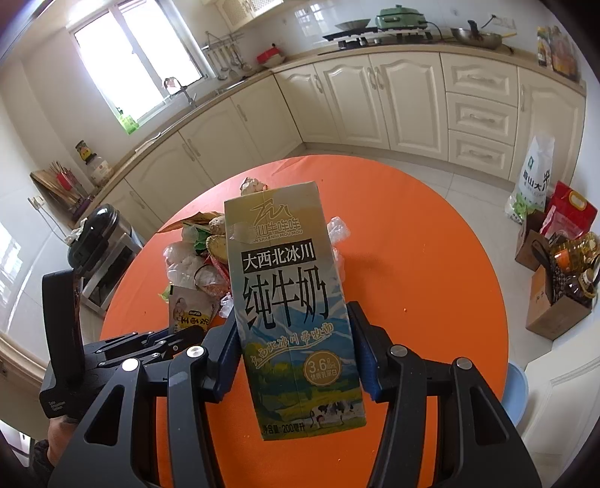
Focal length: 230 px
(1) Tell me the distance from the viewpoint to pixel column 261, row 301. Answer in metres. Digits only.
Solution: 0.098
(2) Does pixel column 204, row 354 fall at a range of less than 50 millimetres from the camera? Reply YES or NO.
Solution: NO
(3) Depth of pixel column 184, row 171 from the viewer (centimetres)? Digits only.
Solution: 127.7
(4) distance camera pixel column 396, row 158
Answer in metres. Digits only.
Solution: 1.371
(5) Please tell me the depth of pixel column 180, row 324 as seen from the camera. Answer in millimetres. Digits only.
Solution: 196
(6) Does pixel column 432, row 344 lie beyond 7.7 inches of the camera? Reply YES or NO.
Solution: NO
